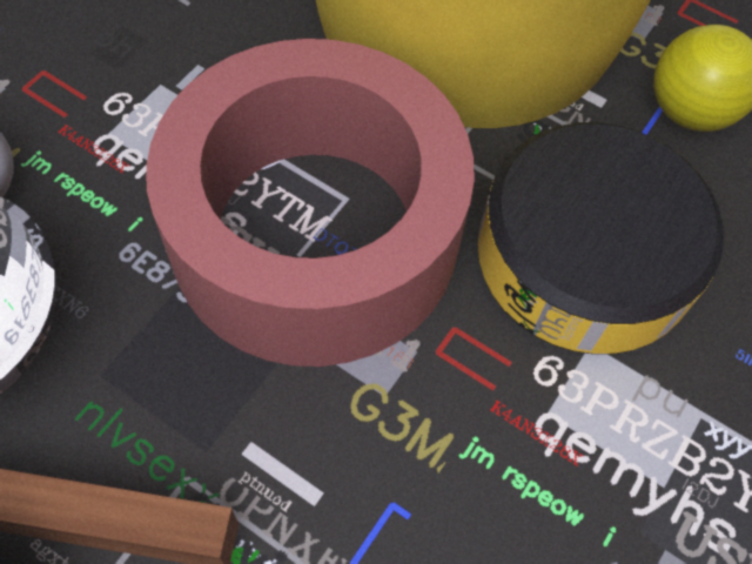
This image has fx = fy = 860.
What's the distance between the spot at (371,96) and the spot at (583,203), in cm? 9 cm
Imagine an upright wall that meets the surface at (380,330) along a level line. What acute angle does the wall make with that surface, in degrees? 0°
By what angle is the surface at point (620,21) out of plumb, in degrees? 3°
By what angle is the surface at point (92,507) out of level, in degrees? 0°
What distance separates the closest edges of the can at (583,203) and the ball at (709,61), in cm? 3 cm
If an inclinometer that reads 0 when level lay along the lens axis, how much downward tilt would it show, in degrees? 62°
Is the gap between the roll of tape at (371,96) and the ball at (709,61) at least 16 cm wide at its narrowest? nope
